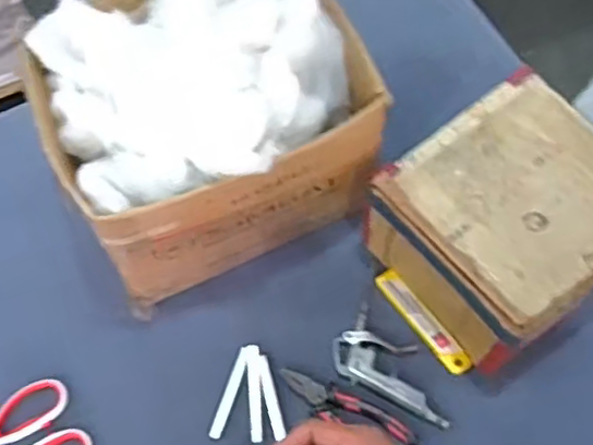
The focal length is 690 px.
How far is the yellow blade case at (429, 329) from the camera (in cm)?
75.7
